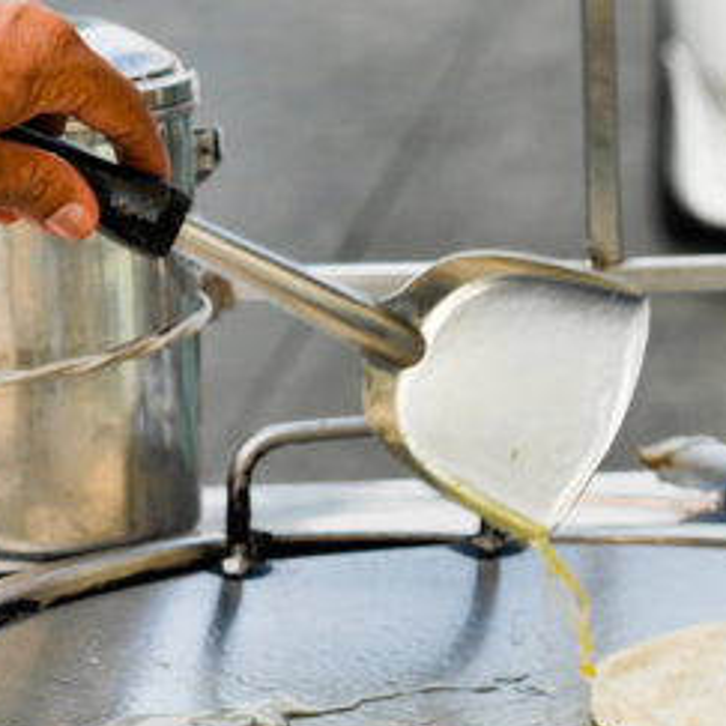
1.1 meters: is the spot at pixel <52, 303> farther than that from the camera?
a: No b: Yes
b

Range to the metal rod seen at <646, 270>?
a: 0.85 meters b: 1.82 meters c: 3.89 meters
b

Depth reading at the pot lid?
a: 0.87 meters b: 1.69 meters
b

